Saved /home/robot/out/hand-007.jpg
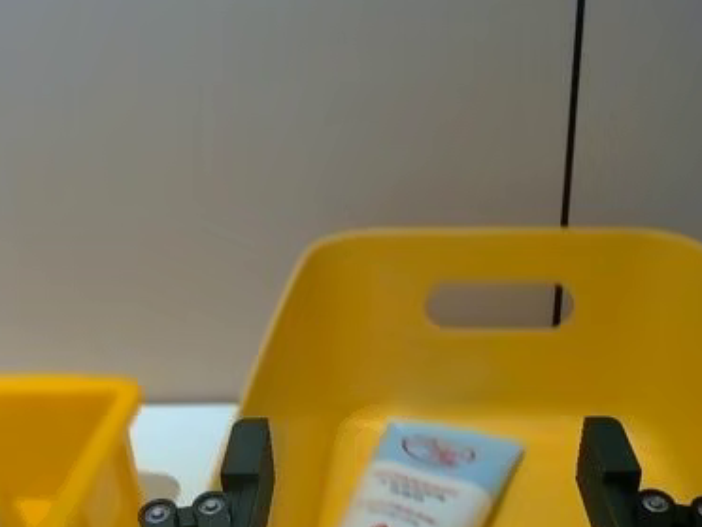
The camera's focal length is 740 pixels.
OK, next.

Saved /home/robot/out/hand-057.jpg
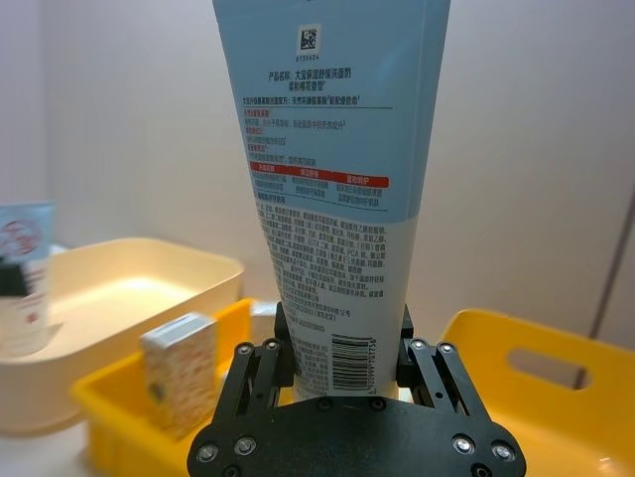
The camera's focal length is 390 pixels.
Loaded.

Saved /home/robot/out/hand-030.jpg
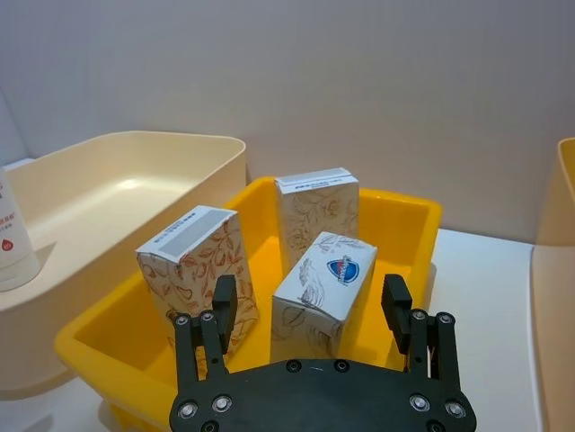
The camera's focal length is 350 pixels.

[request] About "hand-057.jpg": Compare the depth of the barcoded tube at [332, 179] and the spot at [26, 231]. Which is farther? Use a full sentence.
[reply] Of the barcoded tube at [332, 179] and the spot at [26, 231], the more remote from the camera is the spot at [26, 231].
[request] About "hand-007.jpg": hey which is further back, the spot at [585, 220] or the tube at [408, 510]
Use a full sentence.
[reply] Between the spot at [585, 220] and the tube at [408, 510], the greater distance from the camera belongs to the spot at [585, 220].
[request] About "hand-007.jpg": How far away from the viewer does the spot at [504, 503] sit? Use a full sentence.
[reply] The camera sees the spot at [504, 503] at a depth of 371 millimeters.
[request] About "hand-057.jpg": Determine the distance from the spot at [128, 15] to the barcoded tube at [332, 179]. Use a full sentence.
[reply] The spot at [128, 15] and the barcoded tube at [332, 179] are 685 millimeters apart.
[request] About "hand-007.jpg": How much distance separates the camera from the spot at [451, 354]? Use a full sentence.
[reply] In camera coordinates, the spot at [451, 354] has a depth of 413 millimeters.
